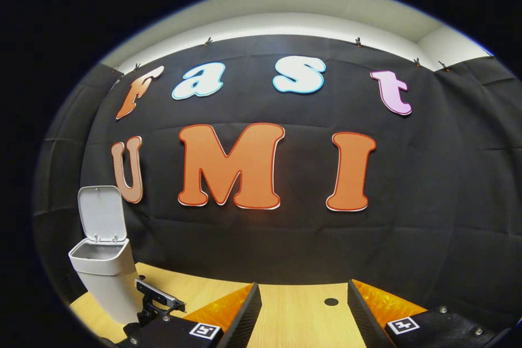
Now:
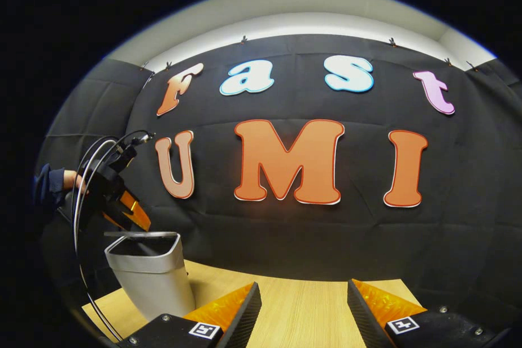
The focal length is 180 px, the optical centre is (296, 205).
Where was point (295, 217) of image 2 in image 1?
[237, 221]
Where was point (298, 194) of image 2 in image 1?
[237, 199]
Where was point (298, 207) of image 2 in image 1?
[239, 211]
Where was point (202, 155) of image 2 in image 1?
[150, 160]
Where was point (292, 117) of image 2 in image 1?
[235, 120]
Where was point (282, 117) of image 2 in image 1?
[225, 121]
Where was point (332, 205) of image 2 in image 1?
[272, 210]
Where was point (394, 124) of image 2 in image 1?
[339, 125]
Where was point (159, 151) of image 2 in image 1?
[114, 155]
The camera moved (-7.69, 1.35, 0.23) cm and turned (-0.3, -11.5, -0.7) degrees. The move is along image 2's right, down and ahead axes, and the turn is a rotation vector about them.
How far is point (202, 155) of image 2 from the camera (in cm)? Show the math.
Same point in image 1: (150, 160)
Lens distortion: too large to triangulate
Depth by eye ≈ 58.2 cm
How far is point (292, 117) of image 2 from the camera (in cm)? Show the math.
Same point in image 1: (235, 120)
Lens distortion: too large to triangulate
Depth by eye ≈ 51.8 cm
